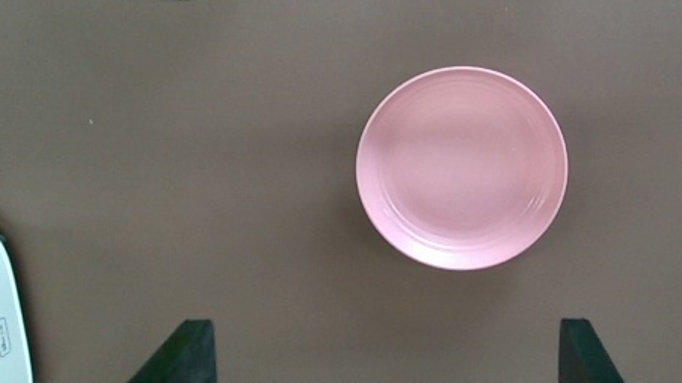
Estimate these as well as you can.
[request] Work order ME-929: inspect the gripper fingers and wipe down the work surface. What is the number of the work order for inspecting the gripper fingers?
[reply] The work order number is ME-929.
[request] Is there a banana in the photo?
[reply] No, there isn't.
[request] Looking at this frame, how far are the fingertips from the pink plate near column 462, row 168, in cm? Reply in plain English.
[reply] Straight-line range from the fingertips to the pink plate near column 462, row 168: 40.8 cm.
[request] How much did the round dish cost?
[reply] Can't tell from the photo.
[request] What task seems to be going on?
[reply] Possibly tabletop pick-and-place with a gripper.
